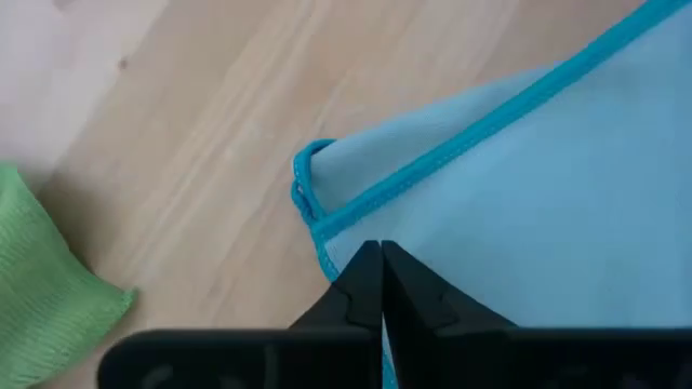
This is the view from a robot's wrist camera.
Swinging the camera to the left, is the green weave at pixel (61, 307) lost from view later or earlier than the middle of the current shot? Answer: later
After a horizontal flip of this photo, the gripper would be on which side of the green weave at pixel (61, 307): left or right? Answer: left
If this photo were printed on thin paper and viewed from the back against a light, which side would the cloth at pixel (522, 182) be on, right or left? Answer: left
